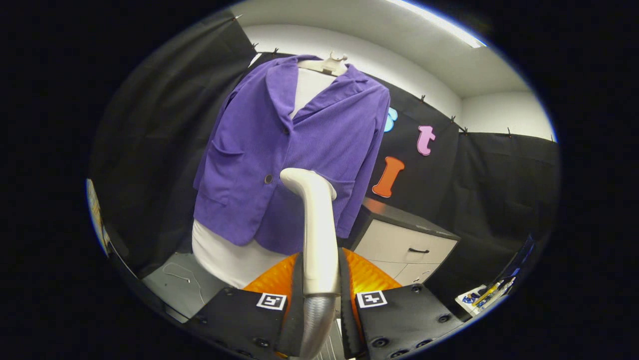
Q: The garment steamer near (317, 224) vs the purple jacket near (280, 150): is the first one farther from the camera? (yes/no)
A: no
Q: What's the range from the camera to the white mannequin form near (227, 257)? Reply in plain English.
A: Looking through the camera, the white mannequin form near (227, 257) is about 38.8 cm away.
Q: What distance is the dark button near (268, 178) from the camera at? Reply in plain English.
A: From the lens, the dark button near (268, 178) is about 34.6 cm away.
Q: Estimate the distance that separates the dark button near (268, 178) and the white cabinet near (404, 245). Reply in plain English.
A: From the dark button near (268, 178) to the white cabinet near (404, 245) it is 51.7 cm.
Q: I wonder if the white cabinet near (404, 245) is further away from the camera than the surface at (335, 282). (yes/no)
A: yes
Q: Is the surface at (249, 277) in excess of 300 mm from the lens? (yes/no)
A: yes
